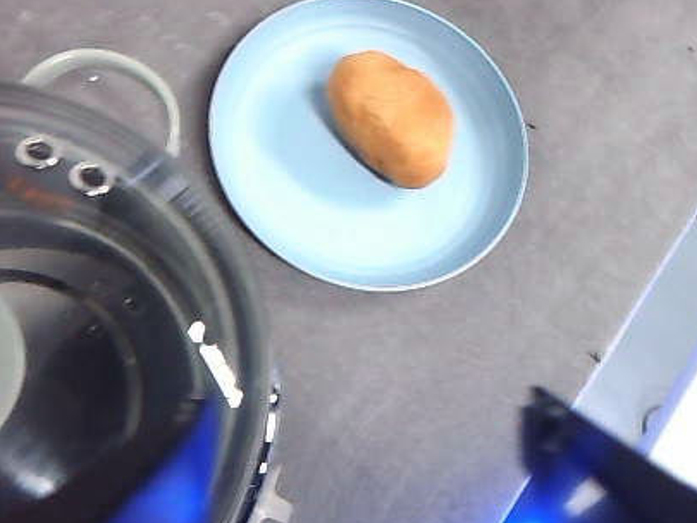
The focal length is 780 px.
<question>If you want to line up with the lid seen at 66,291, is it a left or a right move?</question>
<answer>Easy: left.</answer>
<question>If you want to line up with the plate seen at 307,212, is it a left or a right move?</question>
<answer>Easy: left.</answer>
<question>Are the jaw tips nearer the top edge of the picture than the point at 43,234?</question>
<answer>No.</answer>
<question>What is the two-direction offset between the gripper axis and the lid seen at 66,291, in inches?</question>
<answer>Go 6 inches left and 3 inches down.</answer>
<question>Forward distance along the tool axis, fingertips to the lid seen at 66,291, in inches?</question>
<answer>About 10 inches.</answer>
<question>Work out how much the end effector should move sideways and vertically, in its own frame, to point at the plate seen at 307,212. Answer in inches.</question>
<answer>Move 1 inch left and 3 inches down.</answer>
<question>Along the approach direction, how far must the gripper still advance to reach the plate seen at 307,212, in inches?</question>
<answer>That'd be 13 inches.</answer>
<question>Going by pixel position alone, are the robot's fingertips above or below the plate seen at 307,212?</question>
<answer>In the 2D image, the robot's fingertips are below the plate seen at 307,212.</answer>
